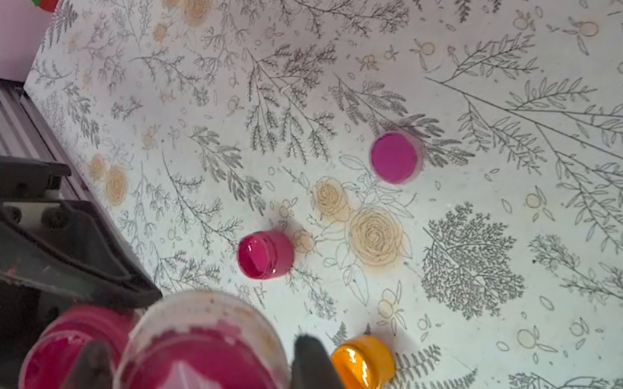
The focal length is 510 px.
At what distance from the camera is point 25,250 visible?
0.541 feet

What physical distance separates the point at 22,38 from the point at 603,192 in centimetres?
69.3

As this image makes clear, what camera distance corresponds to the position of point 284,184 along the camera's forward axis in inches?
16.55

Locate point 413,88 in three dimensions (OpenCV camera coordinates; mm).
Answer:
(67, -70, 368)

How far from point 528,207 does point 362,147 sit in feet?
0.346

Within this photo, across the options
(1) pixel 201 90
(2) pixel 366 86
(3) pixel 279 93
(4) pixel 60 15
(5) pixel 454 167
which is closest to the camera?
(5) pixel 454 167

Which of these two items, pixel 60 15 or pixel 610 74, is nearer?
pixel 610 74

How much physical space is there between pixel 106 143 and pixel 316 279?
0.283 m

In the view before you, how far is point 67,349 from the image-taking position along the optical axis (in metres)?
0.147

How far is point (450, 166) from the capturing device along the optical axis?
14.10 inches

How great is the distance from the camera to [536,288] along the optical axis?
0.337 metres

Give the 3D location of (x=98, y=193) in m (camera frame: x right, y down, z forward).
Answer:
(-0.237, 0.000, 0.542)

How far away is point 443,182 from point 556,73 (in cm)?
8.8

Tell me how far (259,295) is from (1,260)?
28.1cm

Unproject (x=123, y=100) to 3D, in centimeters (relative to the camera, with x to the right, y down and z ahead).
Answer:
(-20.5, -9.4, 52.3)

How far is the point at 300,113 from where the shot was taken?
412mm

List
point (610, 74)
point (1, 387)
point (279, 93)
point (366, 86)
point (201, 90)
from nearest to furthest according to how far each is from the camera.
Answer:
1. point (1, 387)
2. point (610, 74)
3. point (366, 86)
4. point (279, 93)
5. point (201, 90)

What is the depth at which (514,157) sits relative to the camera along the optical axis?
340 millimetres

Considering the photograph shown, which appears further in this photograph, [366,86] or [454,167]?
[366,86]

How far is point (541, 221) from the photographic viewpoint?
0.335 m

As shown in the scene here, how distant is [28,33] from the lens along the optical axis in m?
0.659

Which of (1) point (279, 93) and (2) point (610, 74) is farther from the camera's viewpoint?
(1) point (279, 93)

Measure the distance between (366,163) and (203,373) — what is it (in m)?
0.311
